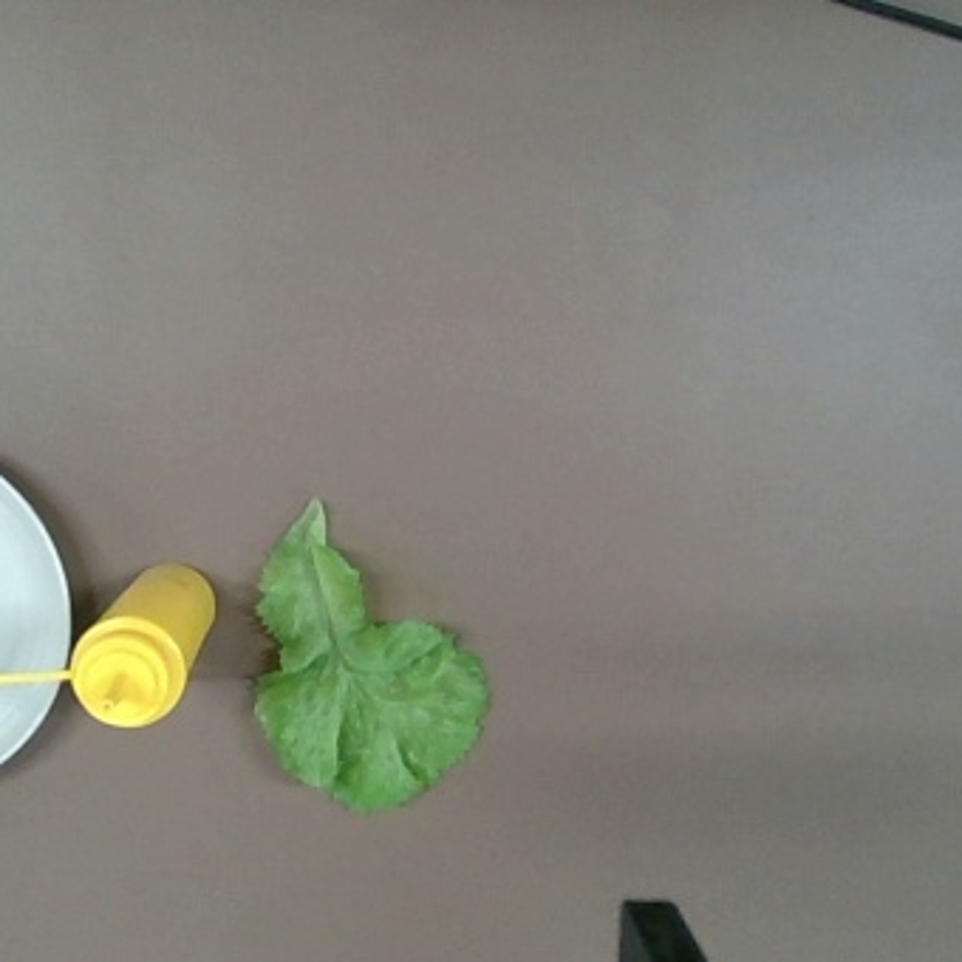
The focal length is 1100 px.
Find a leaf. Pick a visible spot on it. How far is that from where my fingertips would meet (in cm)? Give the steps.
Where the fingertips would meet: at (308, 926), depth ~ 16.4 cm
Leaf: at (369, 688), depth ~ 58.9 cm
Ahead = object depth - fingertip depth = 58.9 - 16.4 = 42.5 cm
Right of the fingertips ~ 0.5 cm
Down from the fingertips ~ 2.7 cm
Total distance = sqrt(ahead**2 + right**2 + down**2) = sqrt(42.5**2 + 0.5**2 + 2.7**2) = 42.6 cm
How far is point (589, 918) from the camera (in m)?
0.628
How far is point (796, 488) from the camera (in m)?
0.598
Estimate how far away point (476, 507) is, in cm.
59.4
